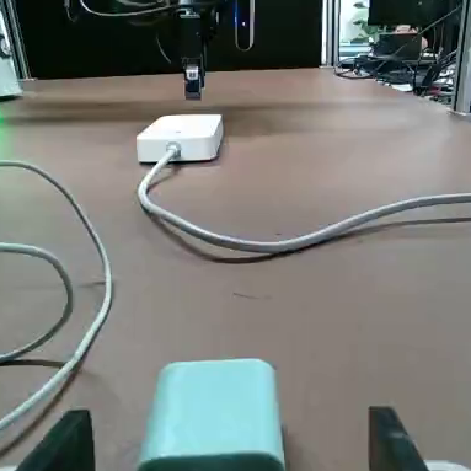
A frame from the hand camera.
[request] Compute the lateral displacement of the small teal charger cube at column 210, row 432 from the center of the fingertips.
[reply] left 0.2in
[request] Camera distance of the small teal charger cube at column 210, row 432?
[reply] 5.4in
